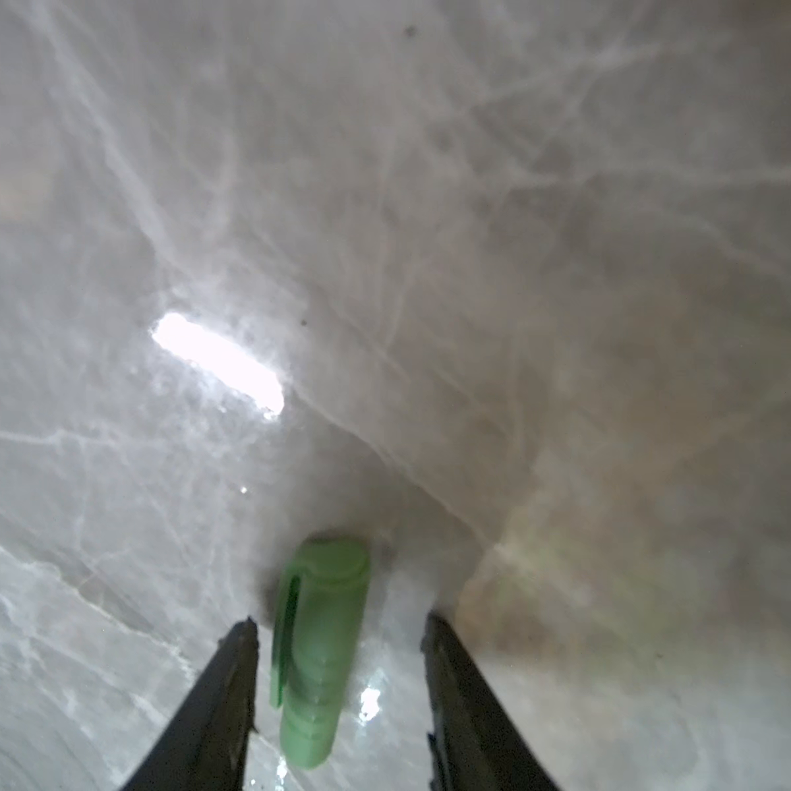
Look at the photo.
How much do the fingers need to go left or right to get in line with the green pen cap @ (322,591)?
left 0.3 centimetres
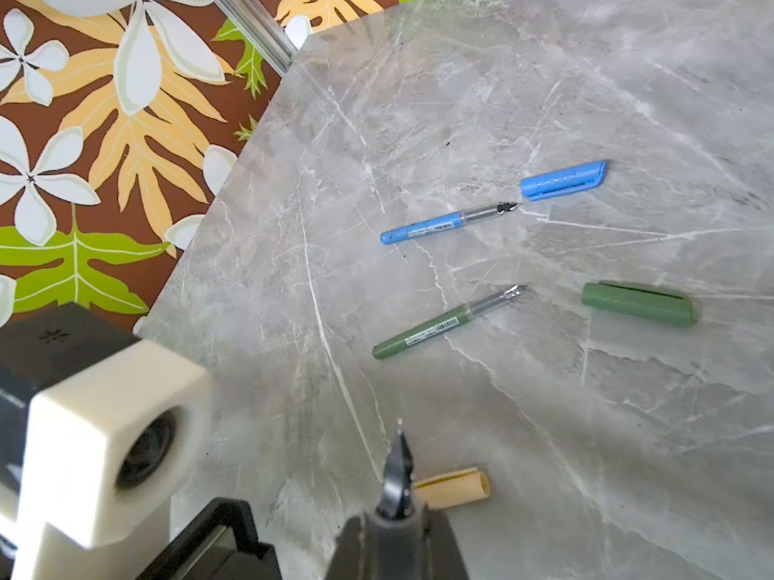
How much do the fingers need to go left or right to get in line with the blue cap @ (579,178)?
(1) right 13.1 centimetres (2) left 13.1 centimetres
1
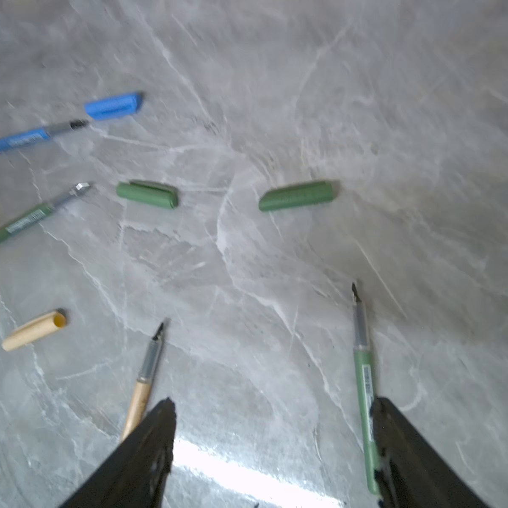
How much do the fingers need to go left or right to get in line with the green pen @ (41,210)?
(1) right 22.4 centimetres (2) left 22.4 centimetres
2
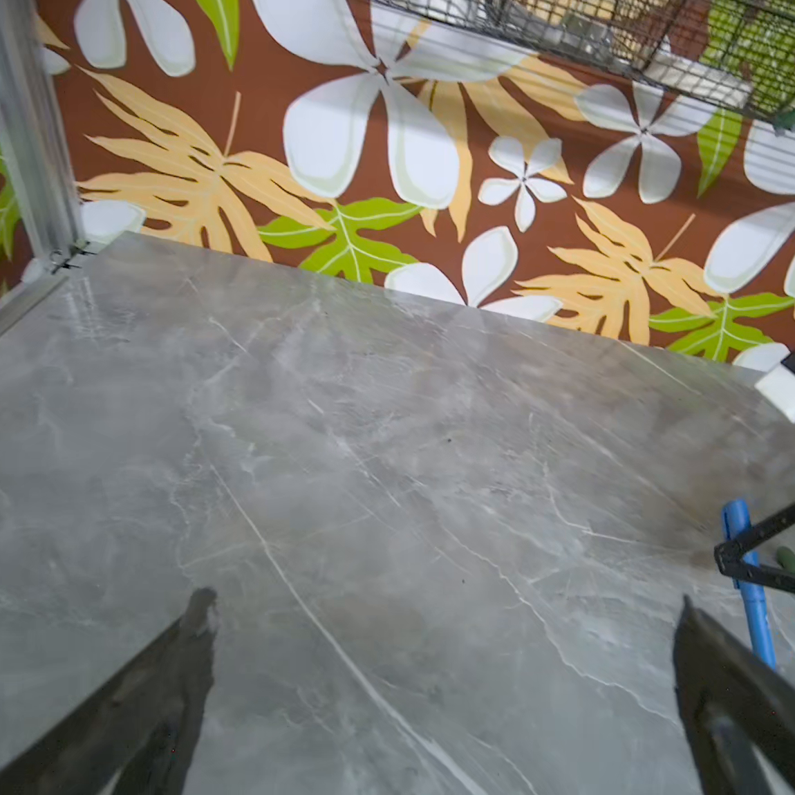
How much do the fingers need to go left or right to get in line with the blue pen?
(1) left 19.5 centimetres (2) right 19.5 centimetres
2
